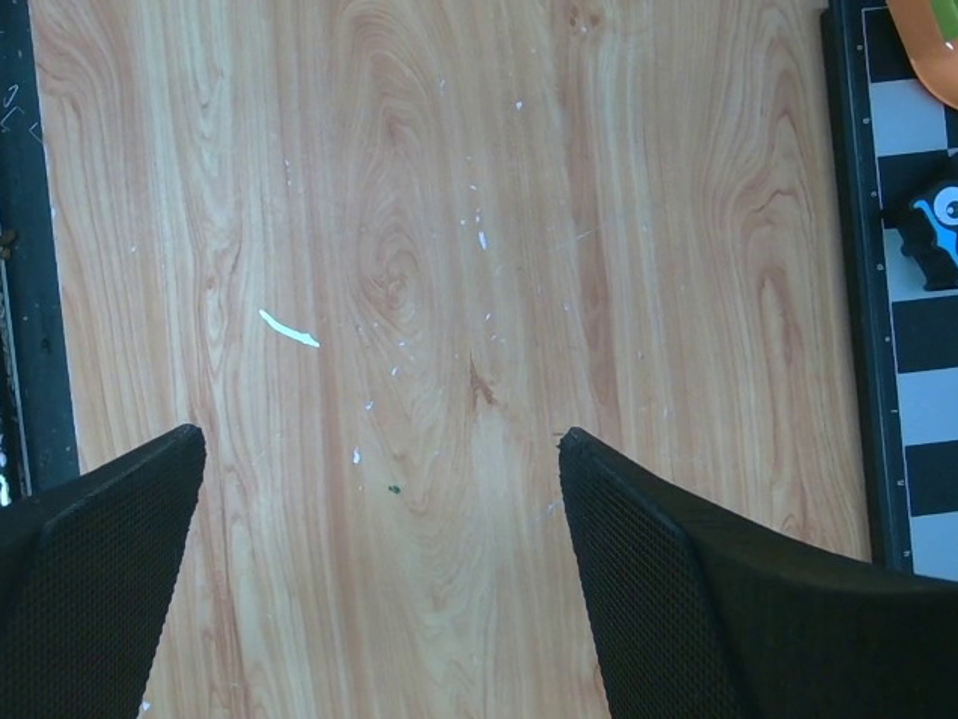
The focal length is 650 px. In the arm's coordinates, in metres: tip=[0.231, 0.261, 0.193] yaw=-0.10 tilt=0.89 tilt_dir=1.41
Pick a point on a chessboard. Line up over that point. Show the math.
Chessboard: at (949, 345)
Spot straight below the gripper: (368, 403)
Offset right in the image ≈ 0.283 m
Offset up in the image ≈ 0.029 m
Image right, in the arm's axes = (cos(yaw), sin(yaw)) = (cos(-0.10), sin(-0.10)) = (0.995, -0.100)
Image up, in the arm's axes = (-sin(yaw), cos(yaw)) = (0.100, 0.995)
Move = offset right * image right + offset up * image up = 0.283 * (0.995, -0.100) + 0.029 * (0.100, 0.995) = (0.284, 0.001) m
Goal = tip + move = (0.231, 0.261) + (0.284, 0.001) = (0.515, 0.262) m
Distance to move = sqrt(0.284^2 + 0.001^2) = 0.284 m
Lined up already (within 0.02 m)? 0.284 >= 0.02, so no
